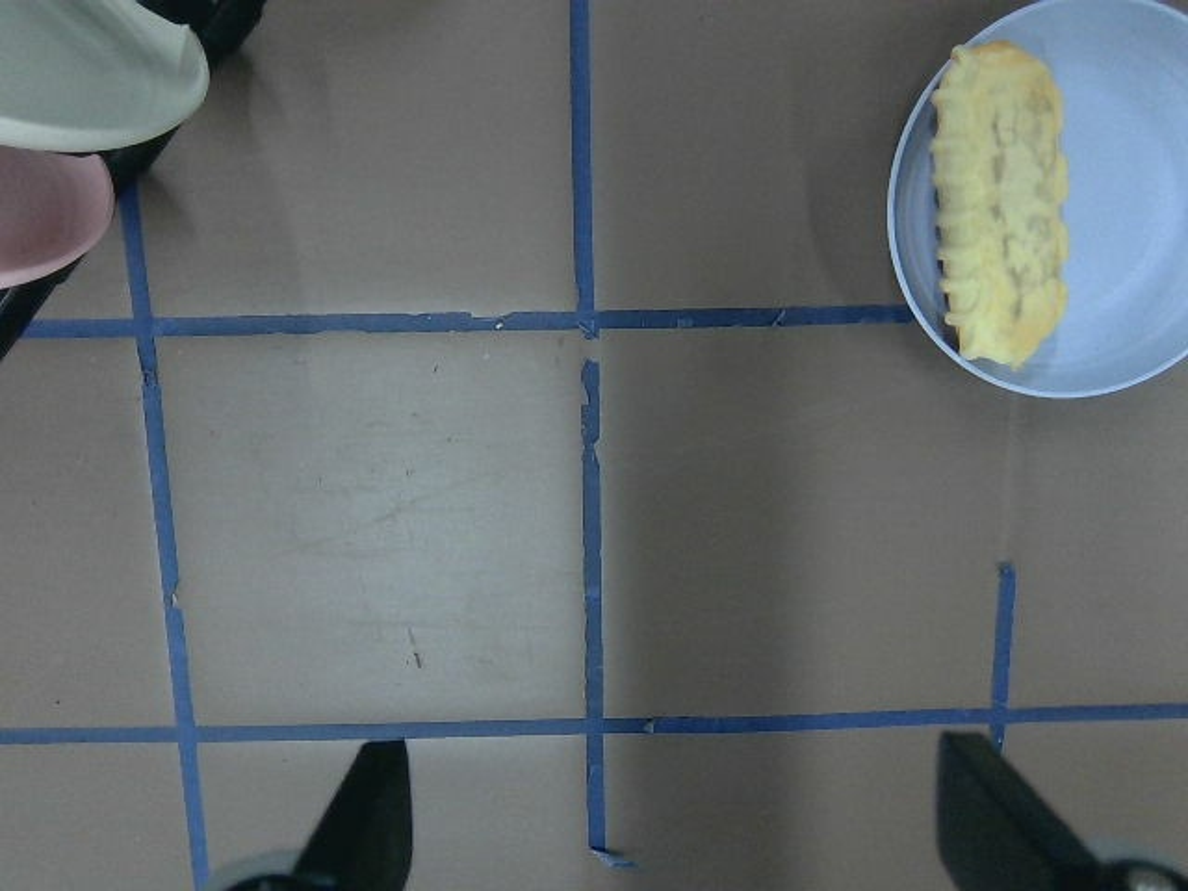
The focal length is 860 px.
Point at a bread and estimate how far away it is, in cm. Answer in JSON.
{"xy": [999, 177], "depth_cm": 41.9}
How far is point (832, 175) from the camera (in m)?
0.46
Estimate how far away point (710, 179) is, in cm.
45.6
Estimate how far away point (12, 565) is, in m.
0.49
